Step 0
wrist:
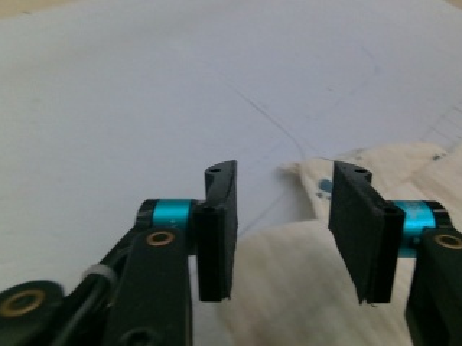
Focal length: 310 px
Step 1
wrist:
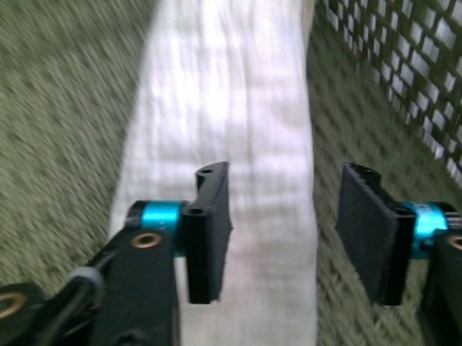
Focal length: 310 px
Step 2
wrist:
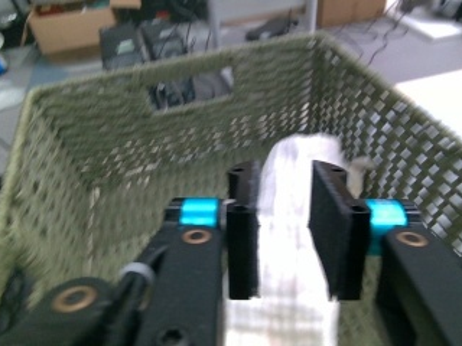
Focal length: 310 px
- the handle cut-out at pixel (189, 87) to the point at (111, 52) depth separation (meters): 0.301
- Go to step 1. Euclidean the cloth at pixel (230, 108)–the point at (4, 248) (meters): 0.124
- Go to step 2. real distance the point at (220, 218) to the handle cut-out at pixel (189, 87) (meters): 1.672
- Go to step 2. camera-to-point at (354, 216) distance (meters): 0.074
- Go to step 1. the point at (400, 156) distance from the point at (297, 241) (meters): 0.075
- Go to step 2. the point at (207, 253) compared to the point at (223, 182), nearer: point at (207, 253)
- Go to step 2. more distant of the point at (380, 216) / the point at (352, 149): point at (352, 149)
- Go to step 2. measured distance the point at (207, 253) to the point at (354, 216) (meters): 0.036
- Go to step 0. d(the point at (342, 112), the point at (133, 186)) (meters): 0.148
